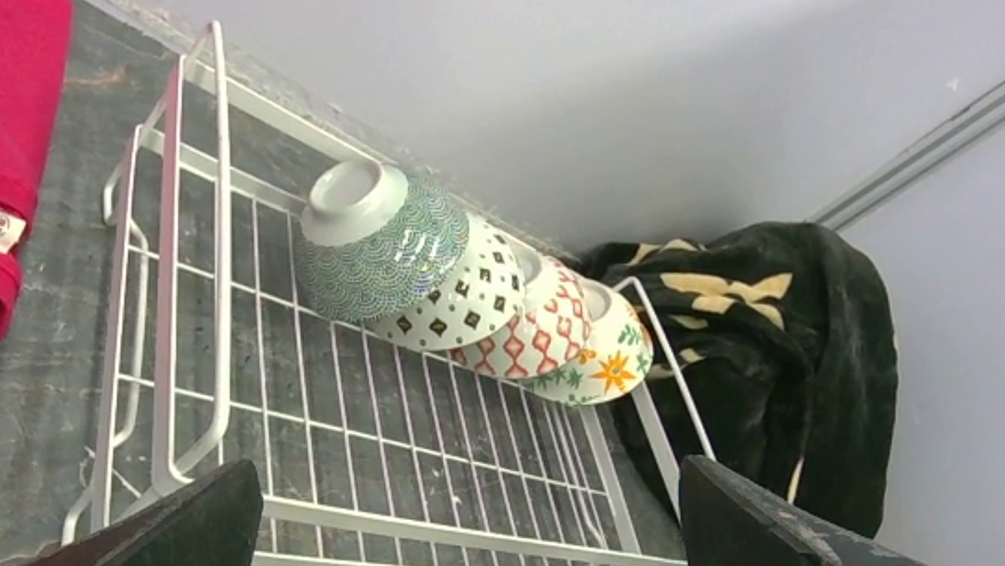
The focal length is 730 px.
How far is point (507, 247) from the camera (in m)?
0.481
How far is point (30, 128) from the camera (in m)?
0.412
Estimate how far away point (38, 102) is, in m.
0.431
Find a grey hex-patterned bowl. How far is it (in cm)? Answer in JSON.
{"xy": [356, 281], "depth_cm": 42.4}
